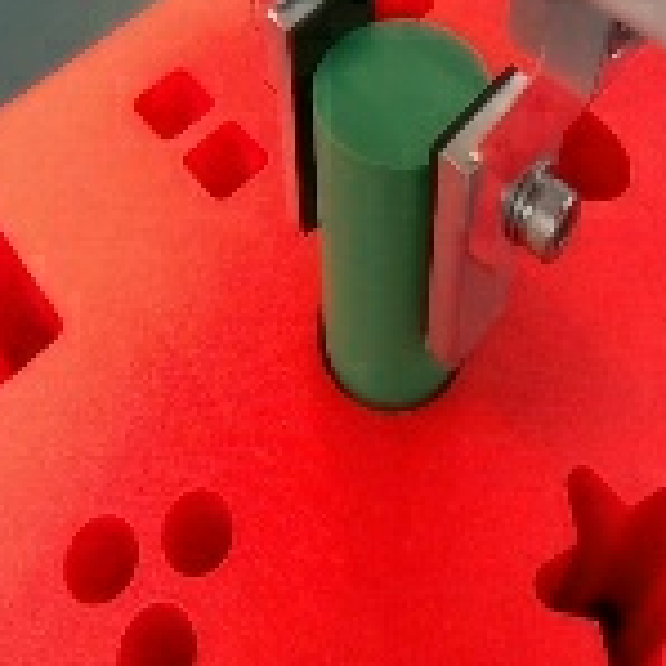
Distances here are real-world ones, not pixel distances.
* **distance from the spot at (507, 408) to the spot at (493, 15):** 10.9 centimeters
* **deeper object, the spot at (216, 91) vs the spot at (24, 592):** the spot at (216, 91)
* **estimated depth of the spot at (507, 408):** 15.4 centimeters
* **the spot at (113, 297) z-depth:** 17.3 centimeters
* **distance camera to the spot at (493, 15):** 21.9 centimeters
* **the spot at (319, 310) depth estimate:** 16.9 centimeters
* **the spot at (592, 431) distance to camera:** 15.1 centimeters
